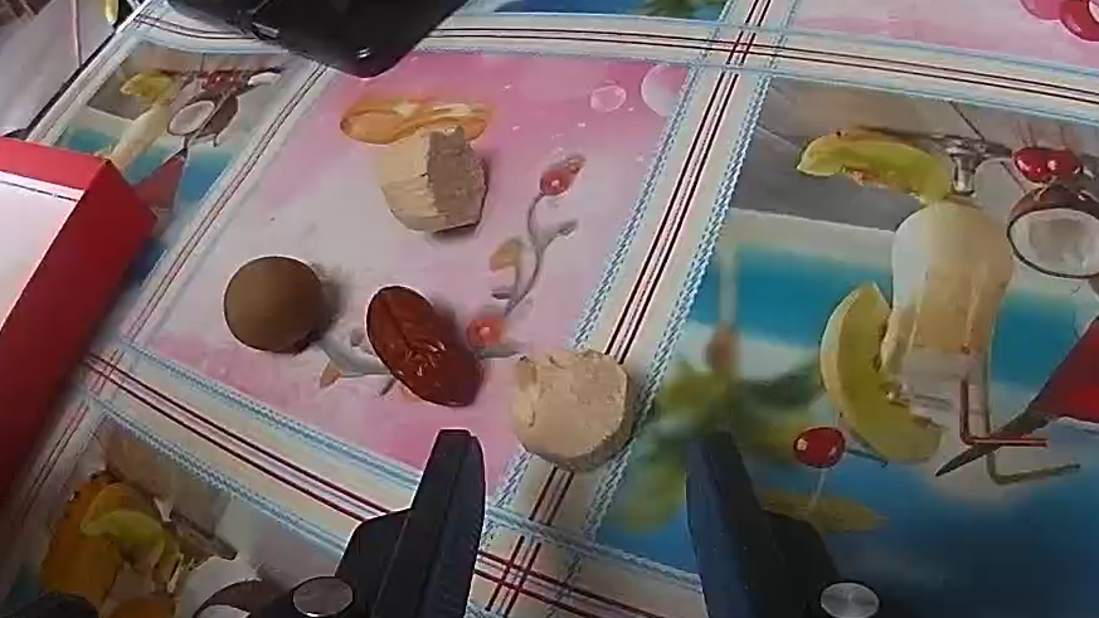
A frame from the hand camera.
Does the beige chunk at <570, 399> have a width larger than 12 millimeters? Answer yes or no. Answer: Yes.
